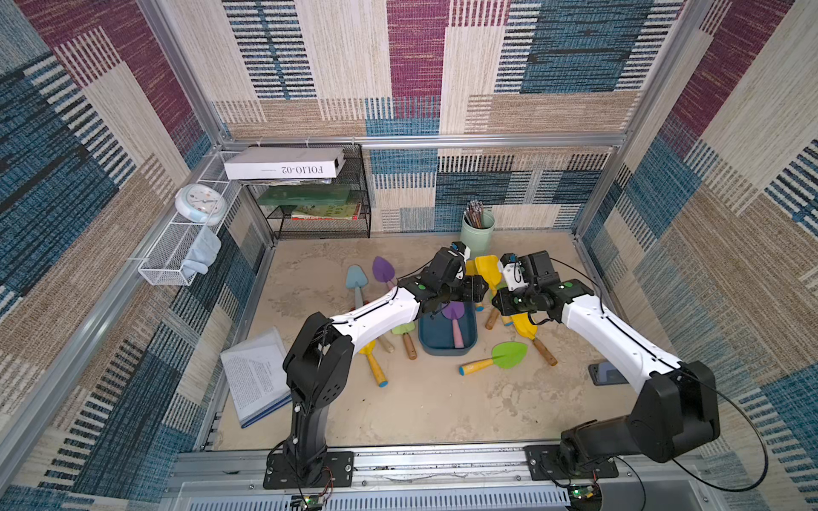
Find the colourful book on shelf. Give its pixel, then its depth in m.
(351, 212), 1.023 m
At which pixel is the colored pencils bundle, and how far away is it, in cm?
(474, 212), 105.2 cm
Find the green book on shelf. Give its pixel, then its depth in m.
(272, 194), 1.030 m
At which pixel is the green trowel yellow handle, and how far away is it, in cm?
(505, 354), 93.0 cm
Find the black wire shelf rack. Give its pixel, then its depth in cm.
(338, 207), 104.4 cm
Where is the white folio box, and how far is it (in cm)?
(267, 162), 81.3 cm
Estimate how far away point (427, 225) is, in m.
1.246
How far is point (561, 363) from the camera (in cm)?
91.0
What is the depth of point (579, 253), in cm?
119.5
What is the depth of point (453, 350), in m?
0.907
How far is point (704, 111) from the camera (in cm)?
72.5
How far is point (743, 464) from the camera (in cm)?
66.9
